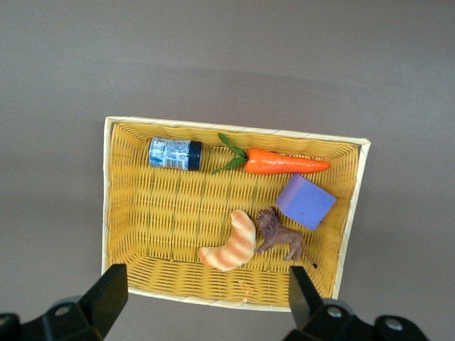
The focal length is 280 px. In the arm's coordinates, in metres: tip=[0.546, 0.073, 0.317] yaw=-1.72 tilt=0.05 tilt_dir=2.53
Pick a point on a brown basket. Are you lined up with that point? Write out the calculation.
Brown basket: at (165, 212)
Spot straight below the gripper: (224, 178)
Error right in the picture ≈ -0.105 m
Error up in the picture ≈ -0.061 m
Picture right, in the arm's axes = (cos(yaw), sin(yaw)) = (cos(-1.72), sin(-1.72)) = (-0.149, -0.989)
Picture up, in the arm's axes = (-sin(yaw), cos(yaw)) = (0.989, -0.149)
Move = error right × picture right + error up × picture up = -0.105 × (-0.149, -0.989) + (-0.061) × (0.989, -0.149) = (-0.045, 0.113) m
New position = tip + move = (0.546, 0.073) + (-0.045, 0.113) = (0.501, 0.186) m
Distance to move = √((-0.045)² + 0.113²) = 0.122 m
Lined up (within 0.02 m)? 0.122 ≥ 0.02, so no
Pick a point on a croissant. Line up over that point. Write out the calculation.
Croissant: at (226, 257)
Spot straight below the gripper: (224, 178)
Error right in the picture ≈ 0.002 m
Error up in the picture ≈ -0.132 m
Picture right, in the arm's axes = (cos(yaw), sin(yaw)) = (cos(-1.72), sin(-1.72)) = (-0.149, -0.989)
Picture up, in the arm's axes = (-sin(yaw), cos(yaw)) = (0.989, -0.149)
Move = error right × picture right + error up × picture up = 0.002 × (-0.149, -0.989) + (-0.132) × (0.989, -0.149) = (-0.131, 0.018) m
New position = tip + move = (0.546, 0.073) + (-0.131, 0.018) = (0.415, 0.091) m
Distance to move = √((-0.131)² + 0.018²) = 0.132 m
Lined up before the move (within 0.02 m)? 0.132 ≥ 0.02, so no
